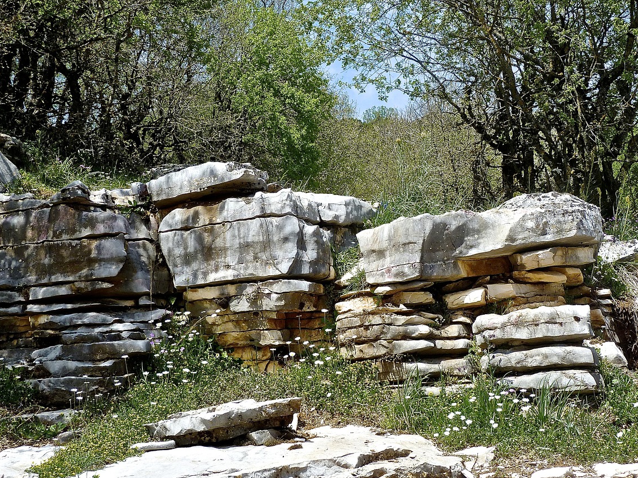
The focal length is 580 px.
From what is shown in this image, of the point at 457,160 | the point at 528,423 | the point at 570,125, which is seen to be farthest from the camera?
the point at 457,160

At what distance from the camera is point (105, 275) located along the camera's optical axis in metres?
6.38

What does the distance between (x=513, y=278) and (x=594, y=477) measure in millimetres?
2403

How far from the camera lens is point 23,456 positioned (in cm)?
481

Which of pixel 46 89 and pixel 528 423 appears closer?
pixel 528 423

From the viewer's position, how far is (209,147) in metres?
11.4

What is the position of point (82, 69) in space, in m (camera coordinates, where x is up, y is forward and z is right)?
(2.86, 10.03, -4.00)

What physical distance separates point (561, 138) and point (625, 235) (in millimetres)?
1896

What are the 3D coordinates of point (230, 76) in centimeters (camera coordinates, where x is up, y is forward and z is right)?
(344, 1244, -187)

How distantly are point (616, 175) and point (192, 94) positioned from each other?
7677mm

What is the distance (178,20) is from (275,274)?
7450mm

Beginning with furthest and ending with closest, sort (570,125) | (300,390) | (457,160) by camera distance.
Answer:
(457,160) > (570,125) > (300,390)

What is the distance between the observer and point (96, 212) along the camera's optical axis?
6.57m

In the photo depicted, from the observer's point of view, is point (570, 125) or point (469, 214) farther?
point (570, 125)

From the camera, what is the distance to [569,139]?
940 centimetres

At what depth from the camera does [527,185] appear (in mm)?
9914

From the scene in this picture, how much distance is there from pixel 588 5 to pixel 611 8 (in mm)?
514

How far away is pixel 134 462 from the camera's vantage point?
4259 millimetres

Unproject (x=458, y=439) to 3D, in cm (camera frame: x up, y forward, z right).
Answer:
(-172, 496, 120)

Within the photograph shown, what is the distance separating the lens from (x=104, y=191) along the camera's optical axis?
693 cm

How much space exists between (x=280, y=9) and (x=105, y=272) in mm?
13086

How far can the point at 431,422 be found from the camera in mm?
5292
